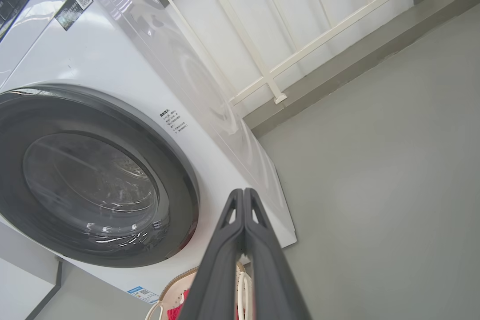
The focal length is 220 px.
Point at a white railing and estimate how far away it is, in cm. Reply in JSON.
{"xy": [270, 74], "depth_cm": 120.1}
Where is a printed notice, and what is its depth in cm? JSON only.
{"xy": [173, 119], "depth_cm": 40.2}
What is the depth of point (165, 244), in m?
0.553
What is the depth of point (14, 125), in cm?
38.3
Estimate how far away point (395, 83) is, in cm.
87.1
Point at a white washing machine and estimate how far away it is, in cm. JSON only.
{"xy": [54, 81], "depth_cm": 36.4}
